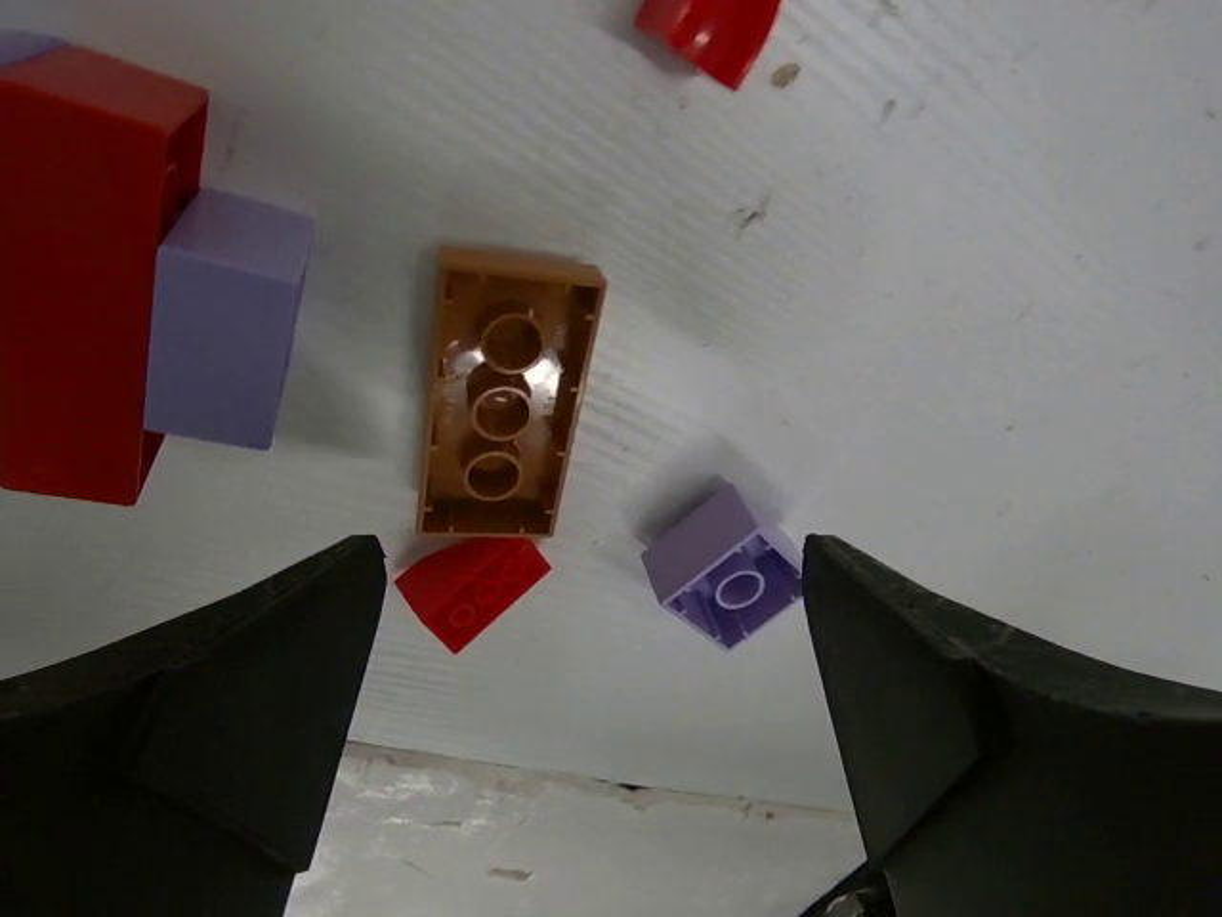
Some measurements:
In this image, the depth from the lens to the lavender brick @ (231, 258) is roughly 10.8 centimeters.
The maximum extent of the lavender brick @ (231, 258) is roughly 4.1 centimeters.
